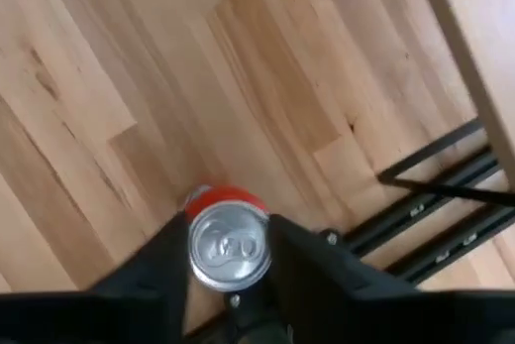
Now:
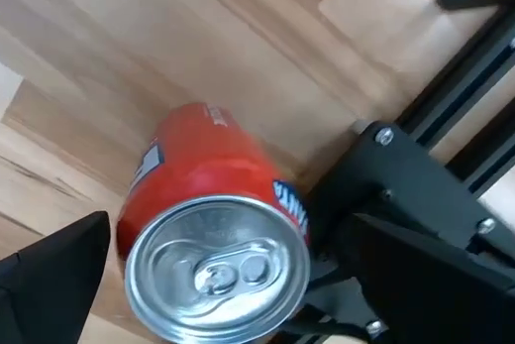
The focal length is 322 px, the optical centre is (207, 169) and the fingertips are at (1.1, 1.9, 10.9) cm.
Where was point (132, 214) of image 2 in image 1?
[193, 205]
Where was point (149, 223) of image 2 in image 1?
[206, 207]
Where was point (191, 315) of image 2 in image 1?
[211, 265]
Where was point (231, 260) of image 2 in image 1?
[239, 237]
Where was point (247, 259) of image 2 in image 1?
[246, 240]
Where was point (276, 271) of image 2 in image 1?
[258, 251]
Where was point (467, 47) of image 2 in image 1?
[390, 207]
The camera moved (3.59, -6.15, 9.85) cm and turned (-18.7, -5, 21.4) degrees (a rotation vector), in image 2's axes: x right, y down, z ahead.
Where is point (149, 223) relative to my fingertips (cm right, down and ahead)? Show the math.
In image 1: (206, 207)
Lens distortion: small
Without the rotation = (206, 207) rotated by (18.7, 5, -21.4) degrees = (228, 95)
Disparity in y = 95 - 223 = -128 px
Pixels from centre = 95 - 169 = -74 px
Depth = (focal length * move down - pixels from centre * move ahead) / disparity = (322 * (-6.15) - (-74) * 9.85) / (-128) = (-1980.3 - (-728.9)) / (-128) = -1251.4 / (-128) = 9.8 cm
Right of the camera = (x - centre x) * depth / focal length = (149 - 207) * 9.8 / 322 = -1.8 cm
Down from the camera = (y - centre y) * depth / focal length = (223 - 169) * 9.8 / 322 = 1.6 cm
Offset = (right, down, depth) - fingertips = (-1.8, 1.6, 9.8) - (1.1, 1.9, 10.9) = (-2.9, -0.3, -1.1) cm
If I closed now, would that point be between the fingertips? maybe
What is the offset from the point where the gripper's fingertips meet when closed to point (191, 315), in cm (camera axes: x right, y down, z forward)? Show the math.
In image 1: (211, 265)
Lens distortion: small
Without the rotation = (211, 265) rotated by (18.7, 5, -21.4) degrees = (253, 147)
Disparity in y = 147 - 315 = -168 px
Pixels from centre = 147 - 169 = -22 px
Depth = (focal length * move down - pixels from centre * move ahead) / disparity = (322 * (-6.15) - (-22) * 9.85) / (-168) = (-1980.3 - (-216.7)) / (-168) = -1763.6 / (-168) = 10.5 cm
Right of the camera = (x - centre x) * depth / focal length = (191 - 207) * 10.5 / 322 = -0.5 cm
Down from the camera = (y - centre y) * depth / focal length = (315 - 169) * 10.5 / 322 = 4.8 cm
Offset = (right, down, depth) - fingertips = (-0.5, 4.8, 10.5) - (1.1, 1.9, 10.9) = (-1.6, 2.9, -0.4) cm
If I closed now, would that point be between the fingertips? no
